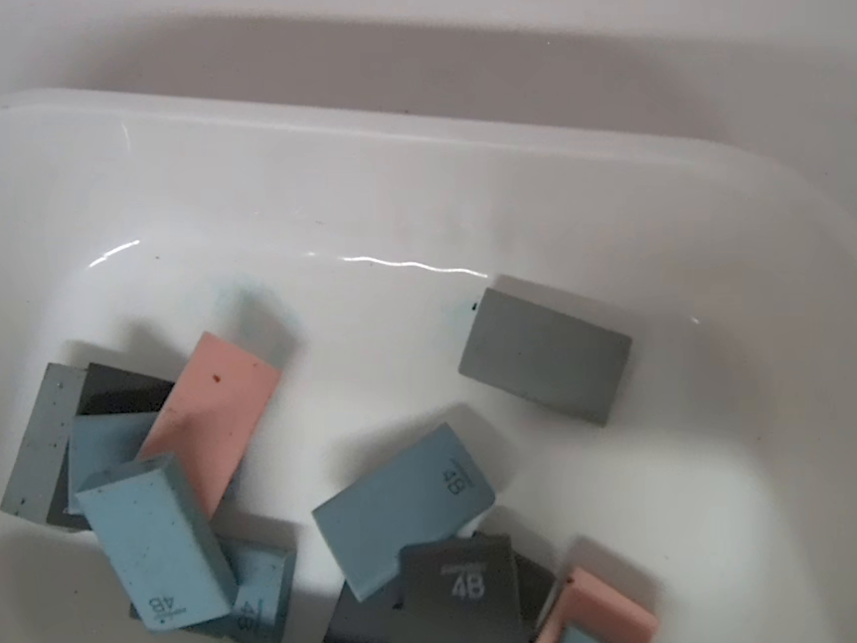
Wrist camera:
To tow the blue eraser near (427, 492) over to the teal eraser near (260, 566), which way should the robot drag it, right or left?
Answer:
Left.
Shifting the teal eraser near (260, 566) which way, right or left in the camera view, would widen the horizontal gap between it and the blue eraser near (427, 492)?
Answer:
Left.
